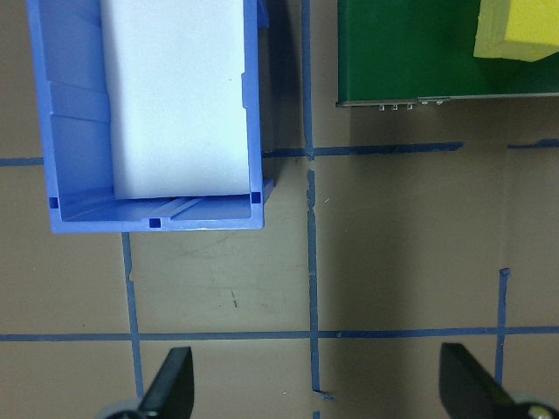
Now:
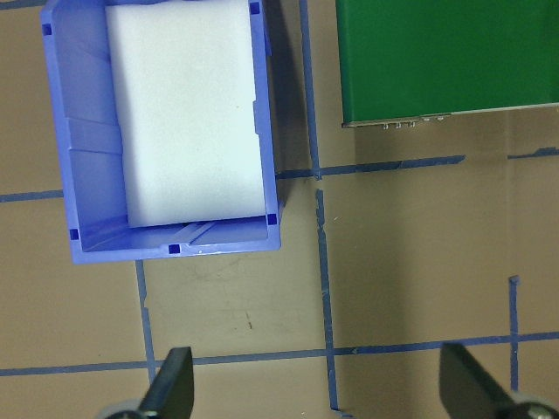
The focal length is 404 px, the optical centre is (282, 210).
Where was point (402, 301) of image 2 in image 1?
[389, 288]
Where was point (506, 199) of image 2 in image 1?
[503, 189]
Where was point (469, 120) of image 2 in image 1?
[470, 105]
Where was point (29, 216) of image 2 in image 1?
[15, 183]
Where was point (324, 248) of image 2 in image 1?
[313, 230]
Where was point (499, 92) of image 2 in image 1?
[502, 76]
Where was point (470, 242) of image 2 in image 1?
[463, 231]
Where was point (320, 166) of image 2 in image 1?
[314, 146]
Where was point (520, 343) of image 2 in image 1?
[506, 336]
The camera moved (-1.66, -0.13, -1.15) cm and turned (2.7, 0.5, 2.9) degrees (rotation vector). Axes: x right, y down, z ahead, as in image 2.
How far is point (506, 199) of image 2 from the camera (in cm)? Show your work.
Same point in image 1: (503, 189)
Lens distortion: small
Without the rotation = (503, 189) rotated by (-2.7, -0.5, -2.9) degrees = (497, 197)
Disparity in x = 497 - 506 = -9 px, too small to triangulate
Estimated depth ≈ 49.6 cm
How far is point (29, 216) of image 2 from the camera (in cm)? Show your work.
Same point in image 1: (15, 183)
Lens distortion: small
Without the rotation = (15, 183) rotated by (-2.7, -0.5, -2.9) degrees = (10, 216)
Disparity in x = 10 - 29 = -19 px
Pixels from centre = 10 - 282 = -272 px
Depth = (focal length × move right - pixels from centre × move ahead) / disparity = (404 × (-1.66) - (-272) × (-1.15)) / (-19) = (-670.64 - 312.8) / (-19) = -983.44 / (-19) = 51.8 cm
